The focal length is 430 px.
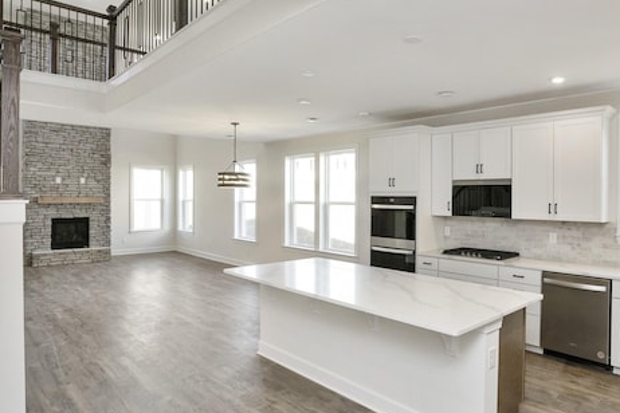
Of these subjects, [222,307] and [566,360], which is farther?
[222,307]

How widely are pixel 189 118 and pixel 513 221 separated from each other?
14.3ft

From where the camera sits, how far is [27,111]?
6.08m

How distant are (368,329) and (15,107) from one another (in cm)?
281

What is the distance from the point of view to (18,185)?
284 centimetres

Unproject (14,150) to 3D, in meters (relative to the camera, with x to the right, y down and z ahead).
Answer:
(-1.89, -0.36, 2.81)

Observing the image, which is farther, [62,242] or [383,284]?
[62,242]

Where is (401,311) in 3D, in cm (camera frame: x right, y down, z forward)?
(56, 63, 257)

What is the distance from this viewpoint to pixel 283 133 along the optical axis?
7.04 m

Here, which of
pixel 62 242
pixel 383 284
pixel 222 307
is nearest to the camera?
pixel 383 284

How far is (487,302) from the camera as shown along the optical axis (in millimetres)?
2763

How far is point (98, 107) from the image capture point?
237 inches

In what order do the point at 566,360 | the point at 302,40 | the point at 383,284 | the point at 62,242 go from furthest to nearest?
the point at 62,242 > the point at 566,360 > the point at 383,284 > the point at 302,40

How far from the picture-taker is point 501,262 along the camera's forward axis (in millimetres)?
4334

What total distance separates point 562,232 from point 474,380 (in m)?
2.62

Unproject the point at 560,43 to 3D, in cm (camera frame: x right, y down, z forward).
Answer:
(172, -112, 277)

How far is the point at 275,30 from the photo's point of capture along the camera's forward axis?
2.65 meters

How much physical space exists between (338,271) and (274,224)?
14.1 ft

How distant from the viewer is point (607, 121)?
3895mm

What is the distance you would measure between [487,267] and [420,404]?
207 cm

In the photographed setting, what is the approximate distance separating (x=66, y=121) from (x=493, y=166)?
6.26 m

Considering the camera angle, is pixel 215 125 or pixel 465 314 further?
pixel 215 125

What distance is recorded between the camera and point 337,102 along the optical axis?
15.3 ft
